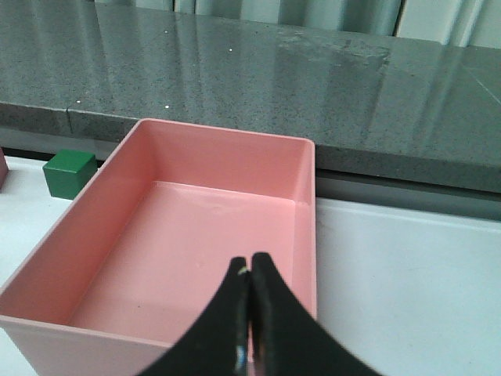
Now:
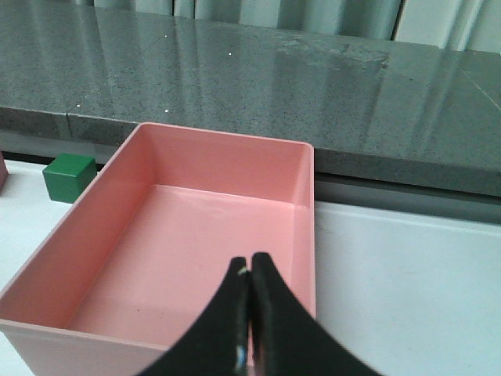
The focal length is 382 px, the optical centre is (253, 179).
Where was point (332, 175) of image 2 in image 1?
[333, 171]
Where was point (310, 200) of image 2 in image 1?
[311, 197]
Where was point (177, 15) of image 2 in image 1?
[177, 10]
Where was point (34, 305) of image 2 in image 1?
[34, 301]
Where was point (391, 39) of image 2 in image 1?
[393, 35]
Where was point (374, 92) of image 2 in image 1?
[376, 88]
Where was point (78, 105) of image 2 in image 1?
[78, 101]
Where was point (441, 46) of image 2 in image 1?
[443, 42]
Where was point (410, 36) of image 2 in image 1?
[412, 32]
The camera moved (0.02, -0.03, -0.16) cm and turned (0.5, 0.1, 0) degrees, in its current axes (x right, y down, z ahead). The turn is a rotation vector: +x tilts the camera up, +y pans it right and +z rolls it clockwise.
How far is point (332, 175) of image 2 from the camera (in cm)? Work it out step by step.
In image 1: (333, 171)
Lens distortion: small
With the camera's turn undone = (333, 171) rotated by (-0.5, -0.1, 0) degrees = (332, 174)
Disparity in y = 174 - 175 = -1 px, too small to triangulate
Depth ≈ 55.2 cm
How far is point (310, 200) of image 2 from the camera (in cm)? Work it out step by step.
In image 1: (311, 197)
Lens distortion: small
With the camera's turn undone = (311, 197) rotated by (-0.5, -0.1, 0) degrees = (310, 200)
Disparity in x = 310 - 310 = 0 px, too small to triangulate
Depth ≈ 41.3 cm
